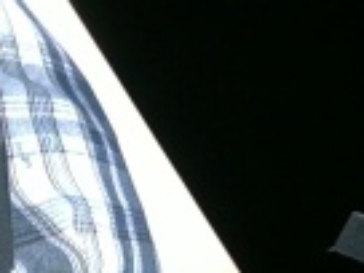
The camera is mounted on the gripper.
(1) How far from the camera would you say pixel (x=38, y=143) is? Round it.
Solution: roughly 10 inches
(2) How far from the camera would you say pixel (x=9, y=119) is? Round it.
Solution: roughly 9 inches
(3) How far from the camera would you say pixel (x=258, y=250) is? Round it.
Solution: roughly 51 inches
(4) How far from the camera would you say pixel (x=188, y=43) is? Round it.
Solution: roughly 53 inches
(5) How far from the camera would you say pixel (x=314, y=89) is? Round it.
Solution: roughly 48 inches
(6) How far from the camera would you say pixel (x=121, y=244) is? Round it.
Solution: roughly 10 inches
